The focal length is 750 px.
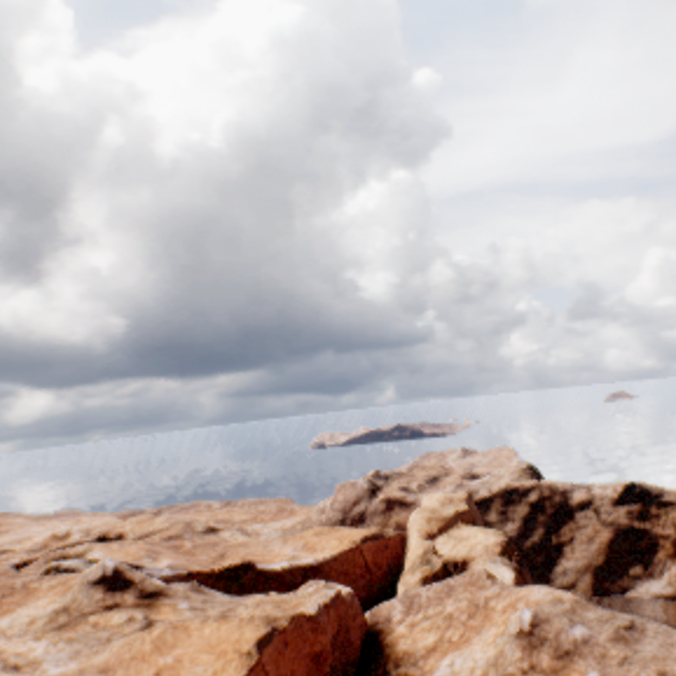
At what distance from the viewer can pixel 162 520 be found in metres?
74.9

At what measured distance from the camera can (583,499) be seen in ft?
238

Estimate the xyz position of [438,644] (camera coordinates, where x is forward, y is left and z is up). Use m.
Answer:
(46.58, -6.53, -19.43)

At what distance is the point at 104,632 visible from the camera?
40985 millimetres

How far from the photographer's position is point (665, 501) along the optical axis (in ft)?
227

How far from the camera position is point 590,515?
7147cm

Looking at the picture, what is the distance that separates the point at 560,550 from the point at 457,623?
2848cm

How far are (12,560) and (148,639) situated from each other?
37033mm

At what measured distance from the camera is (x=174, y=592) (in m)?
49.8

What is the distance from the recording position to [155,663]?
33.7 metres

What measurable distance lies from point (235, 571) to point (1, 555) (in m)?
26.6

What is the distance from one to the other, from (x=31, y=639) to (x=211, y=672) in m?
17.7

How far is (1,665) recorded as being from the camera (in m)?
36.5

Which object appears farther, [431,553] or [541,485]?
[541,485]

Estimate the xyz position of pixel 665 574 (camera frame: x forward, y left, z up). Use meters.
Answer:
(65.80, -30.02, -21.86)

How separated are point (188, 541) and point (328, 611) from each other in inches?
1157

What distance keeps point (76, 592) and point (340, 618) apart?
1700 cm

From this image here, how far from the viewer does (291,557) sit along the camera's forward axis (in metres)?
63.1

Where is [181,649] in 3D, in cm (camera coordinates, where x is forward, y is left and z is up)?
(3474, 687, -1427)
